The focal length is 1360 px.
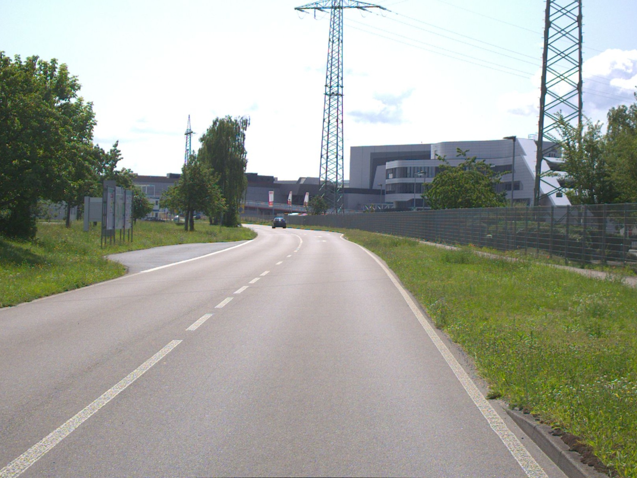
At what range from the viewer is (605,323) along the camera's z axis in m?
19.7

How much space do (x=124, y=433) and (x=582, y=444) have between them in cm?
322

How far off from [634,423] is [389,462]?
170 cm

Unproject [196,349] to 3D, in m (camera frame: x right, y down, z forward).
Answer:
(-1.40, 1.26, 15.65)

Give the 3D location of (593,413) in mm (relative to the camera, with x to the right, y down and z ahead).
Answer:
(1940, 1221, 9647)

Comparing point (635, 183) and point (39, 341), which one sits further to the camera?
point (635, 183)

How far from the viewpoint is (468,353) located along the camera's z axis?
51.8 ft

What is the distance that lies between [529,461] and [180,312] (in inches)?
520

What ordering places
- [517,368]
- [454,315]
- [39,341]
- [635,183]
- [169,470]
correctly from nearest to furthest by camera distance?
[169,470]
[517,368]
[39,341]
[454,315]
[635,183]

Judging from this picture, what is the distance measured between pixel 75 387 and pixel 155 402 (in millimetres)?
1331

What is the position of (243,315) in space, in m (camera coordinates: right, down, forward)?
(-1.15, 1.16, 20.82)

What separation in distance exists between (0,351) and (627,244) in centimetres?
2903

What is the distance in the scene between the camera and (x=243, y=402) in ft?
37.0

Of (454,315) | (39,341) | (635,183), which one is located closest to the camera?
(39,341)

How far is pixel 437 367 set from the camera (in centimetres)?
1424

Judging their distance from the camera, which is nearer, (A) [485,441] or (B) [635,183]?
(A) [485,441]

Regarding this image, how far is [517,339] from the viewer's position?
1669cm

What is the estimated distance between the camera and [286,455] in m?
8.77

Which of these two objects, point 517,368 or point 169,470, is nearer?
point 169,470

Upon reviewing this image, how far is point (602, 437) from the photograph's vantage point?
8764mm

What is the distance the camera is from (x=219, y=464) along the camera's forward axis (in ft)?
27.6

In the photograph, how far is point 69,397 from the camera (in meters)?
11.4

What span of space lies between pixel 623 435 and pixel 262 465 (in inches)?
89.8
